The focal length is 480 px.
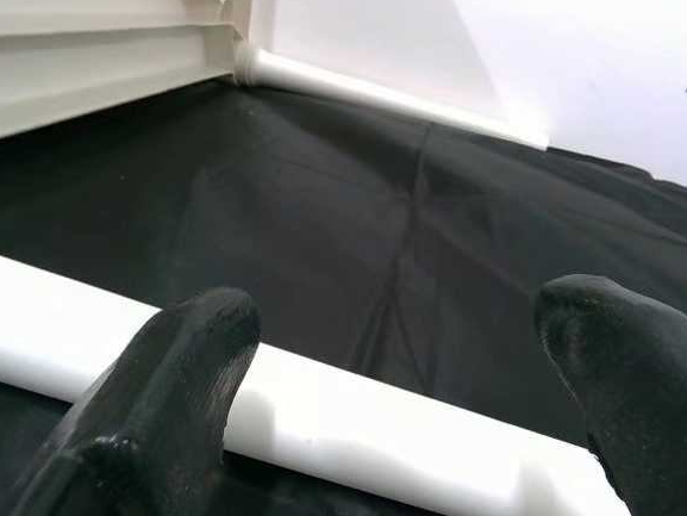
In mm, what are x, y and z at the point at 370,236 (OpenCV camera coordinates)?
(15, -12, 268)

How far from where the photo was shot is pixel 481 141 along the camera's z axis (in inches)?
20.46

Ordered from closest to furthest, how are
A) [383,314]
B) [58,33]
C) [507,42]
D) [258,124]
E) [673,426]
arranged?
[673,426] → [383,314] → [58,33] → [258,124] → [507,42]

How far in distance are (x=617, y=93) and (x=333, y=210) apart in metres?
0.458

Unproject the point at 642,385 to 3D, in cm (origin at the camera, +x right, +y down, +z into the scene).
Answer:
(4.3, 1.8, 6.8)

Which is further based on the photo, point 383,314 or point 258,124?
point 258,124

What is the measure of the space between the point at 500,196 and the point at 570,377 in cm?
29.2

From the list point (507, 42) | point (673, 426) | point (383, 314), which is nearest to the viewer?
point (673, 426)

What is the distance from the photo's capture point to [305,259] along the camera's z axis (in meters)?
0.232

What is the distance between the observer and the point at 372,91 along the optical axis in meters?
0.596

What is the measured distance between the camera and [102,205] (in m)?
0.236

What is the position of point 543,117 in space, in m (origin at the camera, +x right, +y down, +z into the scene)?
(0.247, -0.174, 0.585)

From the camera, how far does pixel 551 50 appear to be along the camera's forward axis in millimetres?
554

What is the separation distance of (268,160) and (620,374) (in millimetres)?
306

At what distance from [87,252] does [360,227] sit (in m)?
0.139

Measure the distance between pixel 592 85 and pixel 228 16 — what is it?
42.6 cm

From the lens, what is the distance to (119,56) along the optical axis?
372mm

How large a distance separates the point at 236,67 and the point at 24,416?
51.0 centimetres

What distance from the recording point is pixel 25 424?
126mm

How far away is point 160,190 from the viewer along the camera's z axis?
265 millimetres

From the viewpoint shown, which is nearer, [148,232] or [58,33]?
[148,232]

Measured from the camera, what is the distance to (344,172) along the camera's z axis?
1.171 feet

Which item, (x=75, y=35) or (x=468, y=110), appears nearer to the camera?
(x=75, y=35)
